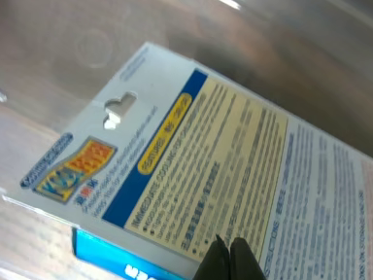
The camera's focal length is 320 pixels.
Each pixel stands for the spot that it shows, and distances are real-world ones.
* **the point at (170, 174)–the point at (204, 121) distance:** 3.2 cm
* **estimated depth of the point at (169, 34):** 17.9 cm
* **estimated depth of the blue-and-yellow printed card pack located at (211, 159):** 13.1 cm
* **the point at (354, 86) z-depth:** 17.5 cm
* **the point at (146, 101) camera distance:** 13.9 cm
